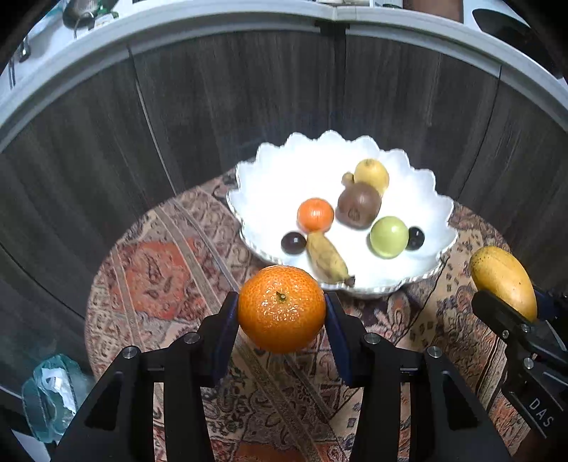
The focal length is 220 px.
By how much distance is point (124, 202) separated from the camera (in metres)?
0.324

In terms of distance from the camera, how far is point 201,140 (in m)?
0.362

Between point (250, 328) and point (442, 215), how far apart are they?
26.5 cm

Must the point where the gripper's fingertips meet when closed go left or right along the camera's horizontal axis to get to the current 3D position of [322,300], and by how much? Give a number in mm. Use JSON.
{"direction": "right", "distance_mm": 21}

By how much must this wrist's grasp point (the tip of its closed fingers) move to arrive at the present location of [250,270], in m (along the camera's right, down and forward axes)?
(-0.036, 0.000, 0.121)

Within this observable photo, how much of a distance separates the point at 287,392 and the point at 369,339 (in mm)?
140

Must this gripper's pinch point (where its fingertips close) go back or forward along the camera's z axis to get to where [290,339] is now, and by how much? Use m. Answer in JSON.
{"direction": "back", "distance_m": 0.038}

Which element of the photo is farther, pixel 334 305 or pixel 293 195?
pixel 293 195

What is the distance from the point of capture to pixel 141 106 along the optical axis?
0.246m

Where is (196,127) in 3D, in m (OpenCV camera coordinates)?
(-0.155, -0.206, 0.338)

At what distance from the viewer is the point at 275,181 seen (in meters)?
0.304

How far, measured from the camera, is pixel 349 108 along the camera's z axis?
0.460 meters

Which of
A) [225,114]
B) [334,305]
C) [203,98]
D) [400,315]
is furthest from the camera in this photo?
[225,114]

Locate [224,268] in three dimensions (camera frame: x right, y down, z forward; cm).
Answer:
(-6.8, 3.2, 25.5)

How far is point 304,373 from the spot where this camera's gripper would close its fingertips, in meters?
0.102

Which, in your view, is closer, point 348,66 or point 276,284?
point 276,284

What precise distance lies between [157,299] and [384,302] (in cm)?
26.4

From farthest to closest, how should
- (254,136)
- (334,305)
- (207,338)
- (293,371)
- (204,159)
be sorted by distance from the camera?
1. (254,136)
2. (204,159)
3. (293,371)
4. (334,305)
5. (207,338)

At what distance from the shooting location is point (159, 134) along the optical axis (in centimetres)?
30.0

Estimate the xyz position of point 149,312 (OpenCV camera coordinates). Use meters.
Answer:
(-0.156, 0.084, 0.214)

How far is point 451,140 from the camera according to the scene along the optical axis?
0.974 feet

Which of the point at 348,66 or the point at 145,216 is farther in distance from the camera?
the point at 348,66

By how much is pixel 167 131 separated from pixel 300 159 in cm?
23.7

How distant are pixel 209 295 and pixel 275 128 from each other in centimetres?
39.0

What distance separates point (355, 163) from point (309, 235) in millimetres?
173

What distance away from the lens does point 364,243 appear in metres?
0.261

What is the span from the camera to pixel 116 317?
20.5 cm
